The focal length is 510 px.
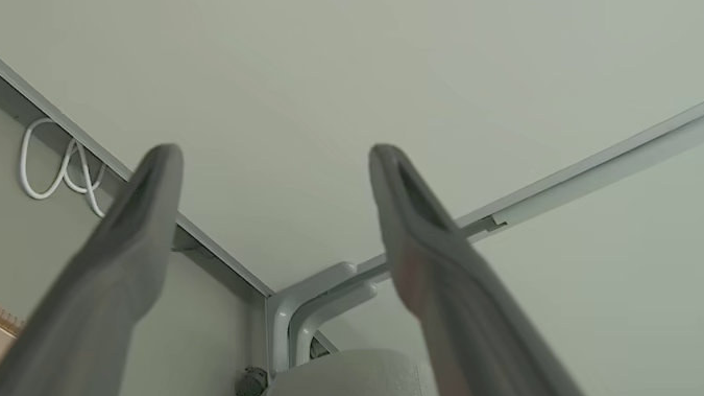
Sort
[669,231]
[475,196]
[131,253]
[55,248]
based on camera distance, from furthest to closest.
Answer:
[669,231], [475,196], [55,248], [131,253]

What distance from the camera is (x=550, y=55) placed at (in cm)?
70.3

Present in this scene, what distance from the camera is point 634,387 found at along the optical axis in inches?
53.58

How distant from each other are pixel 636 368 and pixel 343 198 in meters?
0.89

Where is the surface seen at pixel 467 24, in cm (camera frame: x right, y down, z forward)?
(14.8, -22.3, 65.6)

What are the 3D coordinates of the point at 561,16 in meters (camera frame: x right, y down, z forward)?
(0.269, -0.234, 0.665)

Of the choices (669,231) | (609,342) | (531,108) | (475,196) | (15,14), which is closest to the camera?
(15,14)

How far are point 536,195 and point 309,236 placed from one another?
0.38m

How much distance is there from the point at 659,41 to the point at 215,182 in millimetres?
657

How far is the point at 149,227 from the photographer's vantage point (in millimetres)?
84

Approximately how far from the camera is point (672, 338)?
4.018 feet

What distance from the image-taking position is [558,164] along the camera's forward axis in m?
0.84

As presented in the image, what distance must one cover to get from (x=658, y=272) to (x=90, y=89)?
1055 mm

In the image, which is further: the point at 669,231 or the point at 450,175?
the point at 669,231

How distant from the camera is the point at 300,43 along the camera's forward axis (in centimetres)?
64.1

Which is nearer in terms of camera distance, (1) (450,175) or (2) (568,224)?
(1) (450,175)

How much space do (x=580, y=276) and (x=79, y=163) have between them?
0.92 m

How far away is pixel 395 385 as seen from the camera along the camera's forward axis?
69.4 centimetres

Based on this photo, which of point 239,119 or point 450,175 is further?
point 450,175

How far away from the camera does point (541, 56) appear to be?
2.302 feet

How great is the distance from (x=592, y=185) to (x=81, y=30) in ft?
2.64

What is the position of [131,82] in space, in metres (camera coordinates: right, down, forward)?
(-0.295, -0.153, 0.647)

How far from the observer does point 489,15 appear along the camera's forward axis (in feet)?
2.13
